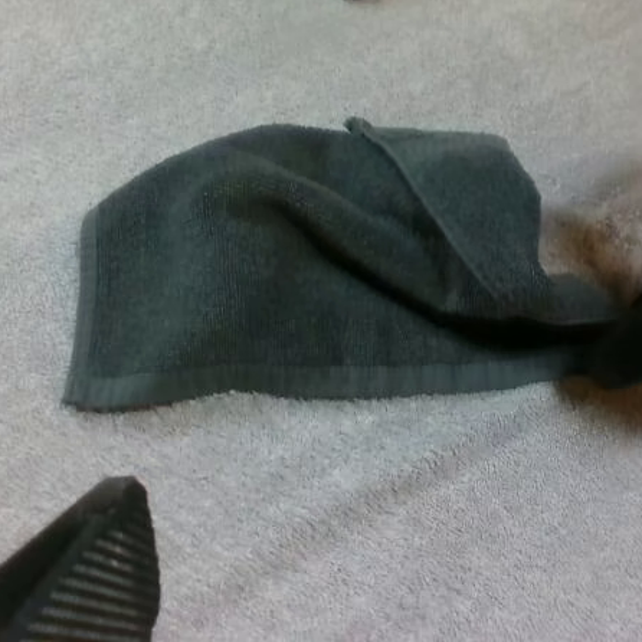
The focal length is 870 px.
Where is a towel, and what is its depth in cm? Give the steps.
Position in the image: (290, 261)
Opposite edges: (81, 271), (537, 250)
Apparent size = sqrt((537 - 81)**2 + (271 - 250)**2) = 456 px
Real size ~ 22.9 cm
Depth = focal length * real size / apparent size = 870 * 22.9 / 456 = 43.7 cm
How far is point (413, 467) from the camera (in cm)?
40.5
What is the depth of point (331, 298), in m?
0.444
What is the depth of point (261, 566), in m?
0.367
